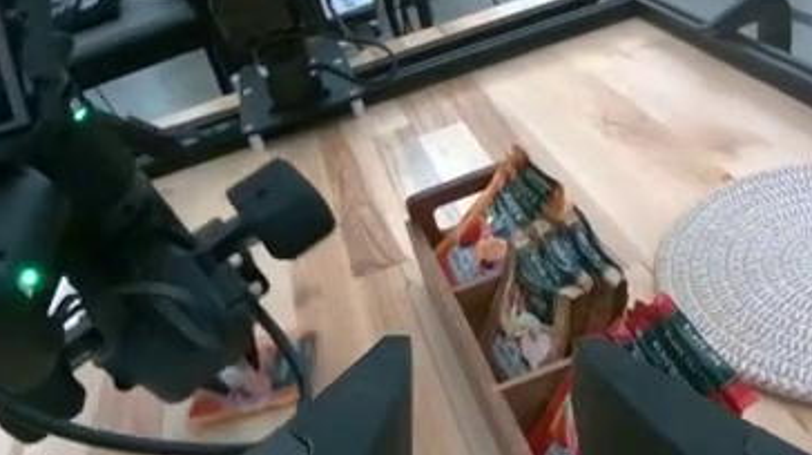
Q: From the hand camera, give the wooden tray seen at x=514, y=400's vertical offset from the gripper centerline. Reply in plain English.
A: 122 mm down relative to the gripper axis.
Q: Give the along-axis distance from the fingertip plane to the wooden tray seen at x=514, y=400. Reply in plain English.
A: Looks like 175 mm.
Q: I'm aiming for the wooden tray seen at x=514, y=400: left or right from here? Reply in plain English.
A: Right, judging by the image.
